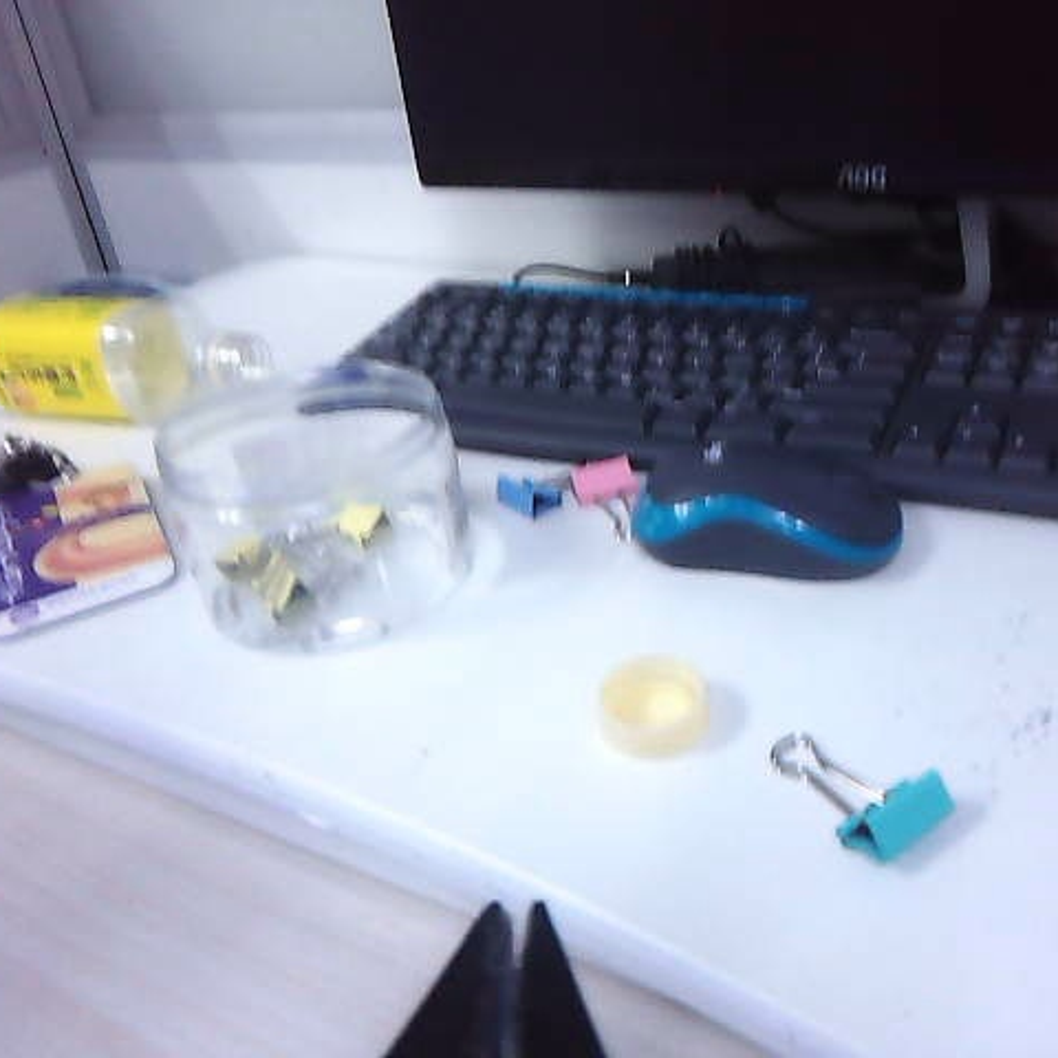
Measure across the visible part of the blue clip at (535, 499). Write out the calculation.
Physical size ≈ 2.6 cm
Endpoints: (497, 491), (557, 504)
Size in the image = √((557 − 497)² + (504 − 491)²) = 61 px
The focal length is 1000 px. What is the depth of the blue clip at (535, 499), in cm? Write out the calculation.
Distance from the camera = focal length × physical size / size in the image = 1000 × 2.6 / 61 = 42.6 cm
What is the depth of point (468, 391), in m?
0.47
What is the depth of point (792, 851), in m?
0.25
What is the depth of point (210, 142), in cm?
80.0
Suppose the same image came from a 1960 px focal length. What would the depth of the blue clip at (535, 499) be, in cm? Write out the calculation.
Distance from the camera = focal length × physical size / size in the image = 1960 × 2.6 / 61 = 83.5 cm
